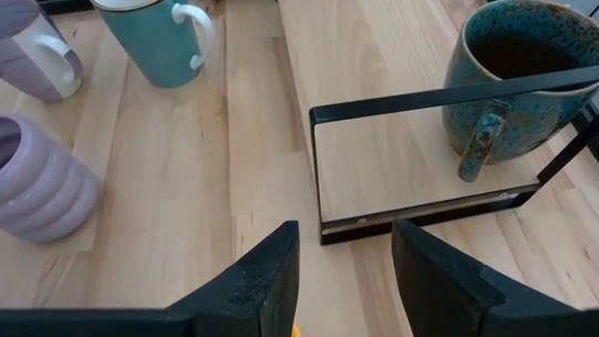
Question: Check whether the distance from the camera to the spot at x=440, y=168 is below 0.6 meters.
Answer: Yes.

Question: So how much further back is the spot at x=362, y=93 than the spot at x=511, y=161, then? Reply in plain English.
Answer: It's 0.060 meters deeper.

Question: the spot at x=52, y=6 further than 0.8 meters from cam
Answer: No.

